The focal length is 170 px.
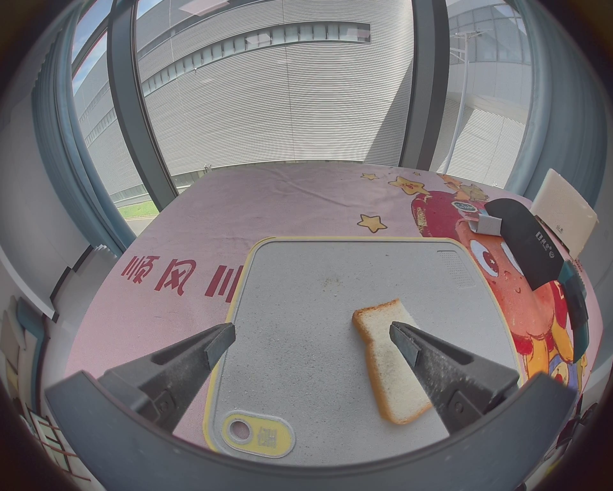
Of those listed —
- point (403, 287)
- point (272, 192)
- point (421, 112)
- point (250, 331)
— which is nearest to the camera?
point (250, 331)

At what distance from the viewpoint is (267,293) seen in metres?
0.15

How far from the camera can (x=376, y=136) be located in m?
0.62

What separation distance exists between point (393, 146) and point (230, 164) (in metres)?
0.80

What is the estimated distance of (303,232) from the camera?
23.0cm

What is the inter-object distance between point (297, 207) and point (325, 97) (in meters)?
0.60

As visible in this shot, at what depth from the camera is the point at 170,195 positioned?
0.90 meters

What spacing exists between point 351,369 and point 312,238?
151mm

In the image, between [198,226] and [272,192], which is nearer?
[198,226]

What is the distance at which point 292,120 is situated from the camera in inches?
24.35

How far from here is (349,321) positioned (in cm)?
12.8

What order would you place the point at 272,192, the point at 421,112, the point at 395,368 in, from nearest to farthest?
the point at 395,368, the point at 272,192, the point at 421,112

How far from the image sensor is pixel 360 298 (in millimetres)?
143

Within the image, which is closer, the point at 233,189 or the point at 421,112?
the point at 233,189

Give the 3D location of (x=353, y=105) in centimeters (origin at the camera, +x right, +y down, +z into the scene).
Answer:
(19.3, -56.9, 54.9)

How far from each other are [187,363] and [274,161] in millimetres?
848

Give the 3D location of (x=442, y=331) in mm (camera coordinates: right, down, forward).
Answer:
(115, 73, 108)

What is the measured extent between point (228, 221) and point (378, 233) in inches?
9.35

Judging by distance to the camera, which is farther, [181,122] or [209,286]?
[181,122]

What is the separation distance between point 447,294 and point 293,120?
2.575ft

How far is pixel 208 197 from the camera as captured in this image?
14.45 inches

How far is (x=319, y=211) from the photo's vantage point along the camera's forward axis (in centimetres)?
27.2

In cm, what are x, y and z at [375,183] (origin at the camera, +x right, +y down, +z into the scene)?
(16.3, -14.5, 36.4)
